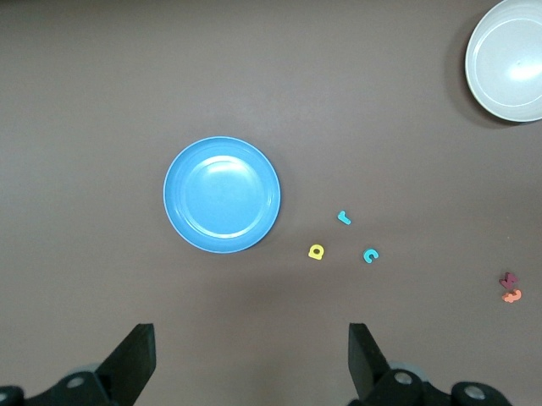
[request] How much distance separates the camera from the empty blue plate at (223, 194) (cm)?
[reply] about 57.2cm
[request] How much distance separates the camera from point (132, 262) (cm)?
[reply] about 59.5cm
[request] How much distance separates the camera from point (223, 195) (cm)?
[reply] about 57.2cm
[request] How much distance separates the camera from point (149, 85) (cm)?
[reply] about 55.7cm
[request] How much distance separates the camera from point (501, 118) (cm)?
[reply] about 55.3cm
